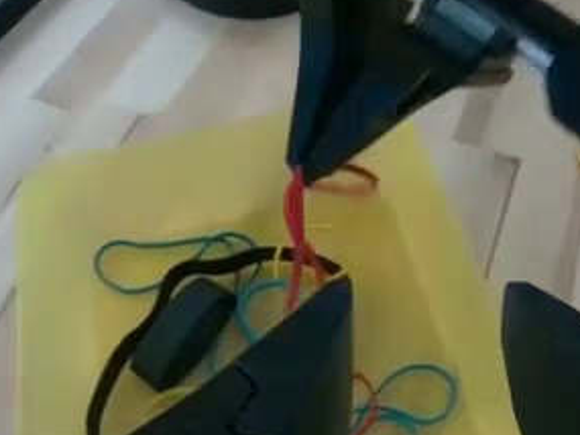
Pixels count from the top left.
- Could you estimate how far the surface at (x=94, y=70) is from the camera? Roughly is fine.
- ~45cm
- does the surface at (x=495, y=285) exceed 50cm in distance from the camera
Return a boolean.
- false
- When you look at this picture and think about how far things are from the camera, which would you say is nearer, the surface at (x=519, y=348) or the surface at (x=562, y=155)?
- the surface at (x=519, y=348)
- Please report the distance between the lens and the surface at (x=169, y=314). Roughly is fine.
- ~32cm
